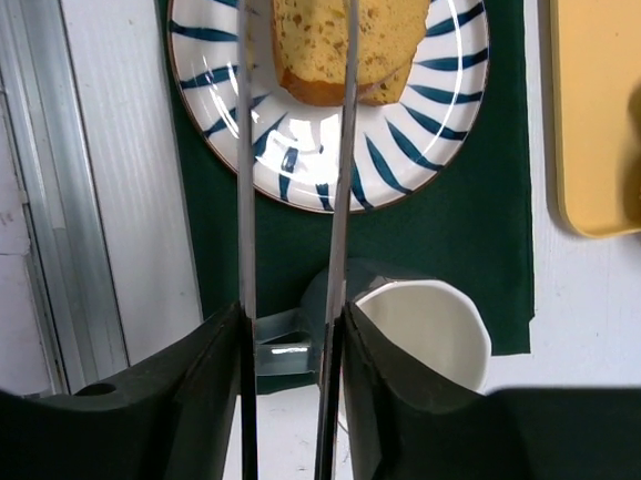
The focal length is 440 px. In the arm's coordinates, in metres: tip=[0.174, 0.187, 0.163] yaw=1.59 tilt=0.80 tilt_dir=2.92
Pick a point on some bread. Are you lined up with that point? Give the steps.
Bread: pixel (308, 23)
Going straight down, the gripper lands at: (251, 264)
Offset right in the image: about 0.025 m
Offset up in the image: about 0.130 m
Image right, in the arm's axes = (cos(yaw), sin(yaw)) = (cos(1.59), sin(1.59)) = (-0.019, 1.000)
Image up, in the arm's axes = (-sin(yaw), cos(yaw)) = (-1.000, -0.019)
Move = offset right * image right + offset up * image up = 0.025 * (-0.019, 1.000) + 0.130 * (-1.000, -0.019) = (-0.130, 0.023) m
New position = tip + move = (0.174, 0.187) + (-0.130, 0.023) = (0.044, 0.210) m
Distance to move = sqrt((-0.130)^2 + 0.023^2) = 0.132 m
Lined up (within 0.02 m)? 0.132 >= 0.02, so no
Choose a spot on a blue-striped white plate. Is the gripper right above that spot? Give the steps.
Blue-striped white plate: pixel (407, 140)
Going straight down, the gripper lands at: (251, 264)
Offset right in the image: about 0.105 m
Offset up in the image: about 0.082 m
Image right, in the arm's axes = (cos(yaw), sin(yaw)) = (cos(1.59), sin(1.59)) = (-0.019, 1.000)
Image up, in the arm's axes = (-sin(yaw), cos(yaw)) = (-1.000, -0.019)
Move = offset right * image right + offset up * image up = 0.105 * (-0.019, 1.000) + 0.082 * (-1.000, -0.019) = (-0.084, 0.103) m
New position = tip + move = (0.174, 0.187) + (-0.084, 0.103) = (0.090, 0.290) m
Distance to move = sqrt((-0.084)^2 + 0.103^2) = 0.133 m
Lined up (within 0.02 m)? 0.133 >= 0.02, so no
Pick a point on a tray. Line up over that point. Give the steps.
Tray: pixel (607, 31)
Going straight down, the gripper lands at: (251, 264)
Offset right in the image: about 0.269 m
Offset up in the image: about 0.171 m
Image right, in the arm's axes = (cos(yaw), sin(yaw)) = (cos(1.59), sin(1.59)) = (-0.019, 1.000)
Image up, in the arm's axes = (-sin(yaw), cos(yaw)) = (-1.000, -0.019)
Move = offset right * image right + offset up * image up = 0.269 * (-0.019, 1.000) + 0.171 * (-1.000, -0.019) = (-0.176, 0.266) m
New position = tip + move = (0.174, 0.187) + (-0.176, 0.266) = (-0.002, 0.453) m
Distance to move = sqrt((-0.176)^2 + 0.266^2) = 0.319 m
Lined up before moving (within 0.02 m)? 0.319 >= 0.02, so no
